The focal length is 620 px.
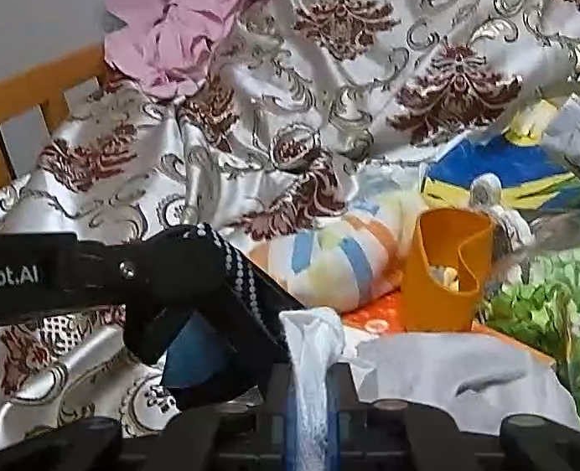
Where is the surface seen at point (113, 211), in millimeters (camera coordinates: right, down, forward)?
(-168, -23, 577)

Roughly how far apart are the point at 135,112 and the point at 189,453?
0.81 m

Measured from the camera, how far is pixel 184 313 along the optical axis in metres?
0.20

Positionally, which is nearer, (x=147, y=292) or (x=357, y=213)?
(x=147, y=292)

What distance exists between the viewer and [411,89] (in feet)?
2.35

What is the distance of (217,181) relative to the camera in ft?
2.22

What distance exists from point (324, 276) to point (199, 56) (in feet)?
2.47

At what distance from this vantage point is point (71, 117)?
0.88 meters

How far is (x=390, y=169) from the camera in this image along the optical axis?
2.160 ft

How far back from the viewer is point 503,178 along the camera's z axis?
1.833ft

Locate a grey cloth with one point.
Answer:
(460,377)

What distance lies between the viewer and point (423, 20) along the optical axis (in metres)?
0.83

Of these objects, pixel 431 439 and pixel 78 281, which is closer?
pixel 431 439

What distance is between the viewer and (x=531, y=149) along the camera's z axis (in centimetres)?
59.2

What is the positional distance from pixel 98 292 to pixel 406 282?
0.21 metres

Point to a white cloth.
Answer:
(313, 331)

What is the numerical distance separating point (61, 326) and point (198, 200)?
0.21 meters

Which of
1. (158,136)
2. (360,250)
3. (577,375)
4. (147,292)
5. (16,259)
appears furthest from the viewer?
(158,136)

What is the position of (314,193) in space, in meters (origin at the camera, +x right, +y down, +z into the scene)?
(0.023, -0.040, 0.586)
